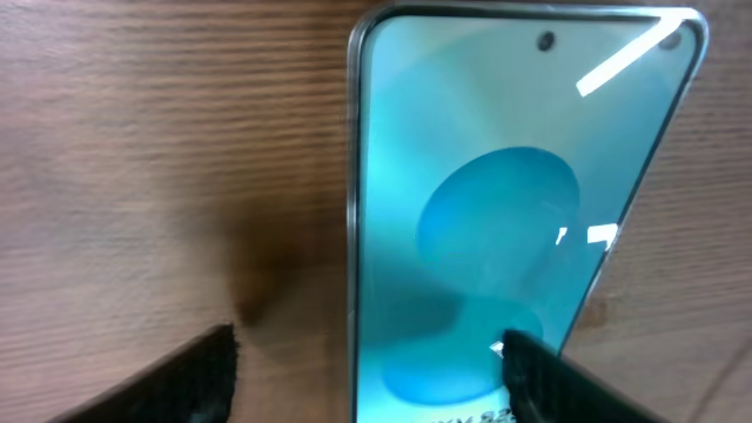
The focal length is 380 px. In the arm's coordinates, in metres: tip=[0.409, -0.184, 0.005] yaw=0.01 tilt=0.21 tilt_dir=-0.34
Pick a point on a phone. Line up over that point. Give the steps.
Phone: pixel (515, 98)
Going straight down, the gripper lands at: (366, 322)
Error right in the picture ≈ 0.030 m
Error up in the picture ≈ 0.059 m
Picture right, in the arm's axes = (cos(yaw), sin(yaw)) = (cos(0.01), sin(0.01)) = (1.000, 0.010)
Picture up, in the arm's axes = (-sin(yaw), cos(yaw)) = (-0.010, 1.000)
Move = error right · picture right + error up · picture up = 0.030 · (1.000, 0.010) + 0.059 · (-0.010, 1.000) = (0.029, 0.059) m
Target = tip + move = (0.409, -0.184) + (0.029, 0.059) = (0.438, -0.125) m
Distance to move = √(0.029² + 0.059²) = 0.066 m
Lined up before moving (within 0.02 m)? 0.066 ≥ 0.02, so no
